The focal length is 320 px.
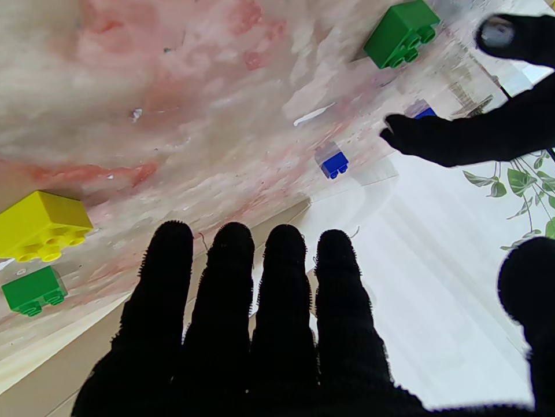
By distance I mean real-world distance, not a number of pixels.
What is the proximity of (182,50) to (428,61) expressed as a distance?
0.859 ft

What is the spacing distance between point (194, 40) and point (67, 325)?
436 millimetres

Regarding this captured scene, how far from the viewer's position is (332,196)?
685 millimetres

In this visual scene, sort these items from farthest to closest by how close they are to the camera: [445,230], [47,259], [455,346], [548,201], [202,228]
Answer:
[548,201], [445,230], [455,346], [202,228], [47,259]

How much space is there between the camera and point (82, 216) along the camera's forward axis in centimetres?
17.8

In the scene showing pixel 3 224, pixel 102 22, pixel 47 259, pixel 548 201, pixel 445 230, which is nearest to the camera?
pixel 102 22

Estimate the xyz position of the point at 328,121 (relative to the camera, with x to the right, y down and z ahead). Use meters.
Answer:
(0.048, -0.081, 0.295)

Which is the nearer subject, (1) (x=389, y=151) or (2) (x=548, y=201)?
(1) (x=389, y=151)

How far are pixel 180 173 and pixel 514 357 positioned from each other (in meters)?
0.774

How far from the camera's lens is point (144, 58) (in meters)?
0.122

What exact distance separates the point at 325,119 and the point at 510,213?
76.3cm

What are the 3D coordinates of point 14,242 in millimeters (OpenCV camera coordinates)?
(-126, 16, 152)

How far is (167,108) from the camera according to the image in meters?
0.154

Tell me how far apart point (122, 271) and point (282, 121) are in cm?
25.2

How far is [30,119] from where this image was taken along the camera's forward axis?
11.8 centimetres

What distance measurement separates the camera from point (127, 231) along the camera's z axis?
263 mm

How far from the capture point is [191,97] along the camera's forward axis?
0.156 metres

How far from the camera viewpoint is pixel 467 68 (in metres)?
0.399

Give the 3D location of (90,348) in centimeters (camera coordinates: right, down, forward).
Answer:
(-24.7, 18.6, 42.1)

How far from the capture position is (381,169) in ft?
2.477

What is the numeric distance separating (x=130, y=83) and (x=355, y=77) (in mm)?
173

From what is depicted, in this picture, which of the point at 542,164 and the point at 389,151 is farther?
the point at 542,164

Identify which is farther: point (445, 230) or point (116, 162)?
point (445, 230)
